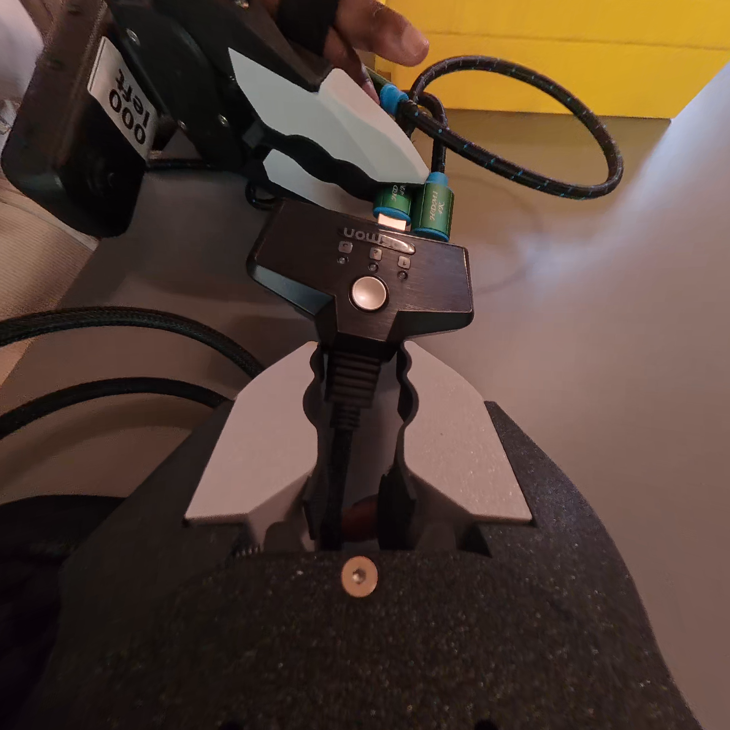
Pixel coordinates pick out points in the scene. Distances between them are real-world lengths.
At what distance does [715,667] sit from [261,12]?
0.30 metres

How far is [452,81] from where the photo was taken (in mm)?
259

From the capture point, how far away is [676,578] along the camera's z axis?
0.435 ft

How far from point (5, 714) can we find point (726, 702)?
24.8cm

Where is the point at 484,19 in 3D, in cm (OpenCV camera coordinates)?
(8.7, -25.0, 22.2)

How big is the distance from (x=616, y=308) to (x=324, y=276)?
189 millimetres

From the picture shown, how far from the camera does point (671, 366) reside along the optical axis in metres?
0.18

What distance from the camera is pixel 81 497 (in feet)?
0.43

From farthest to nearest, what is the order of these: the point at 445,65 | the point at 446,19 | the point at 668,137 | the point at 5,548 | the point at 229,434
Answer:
the point at 668,137
the point at 446,19
the point at 445,65
the point at 5,548
the point at 229,434

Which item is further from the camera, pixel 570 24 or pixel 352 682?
pixel 570 24

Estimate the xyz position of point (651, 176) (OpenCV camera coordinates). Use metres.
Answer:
(0.234, -0.155, 0.251)

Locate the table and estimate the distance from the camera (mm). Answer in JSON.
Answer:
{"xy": [592, 355], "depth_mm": 178}

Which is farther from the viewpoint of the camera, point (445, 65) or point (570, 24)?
point (570, 24)

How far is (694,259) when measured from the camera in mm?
213

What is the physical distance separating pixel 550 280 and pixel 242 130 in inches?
7.95

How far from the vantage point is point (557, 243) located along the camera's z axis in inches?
8.45

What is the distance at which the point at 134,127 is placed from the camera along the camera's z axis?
0.492ft

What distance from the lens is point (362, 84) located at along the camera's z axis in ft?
0.46
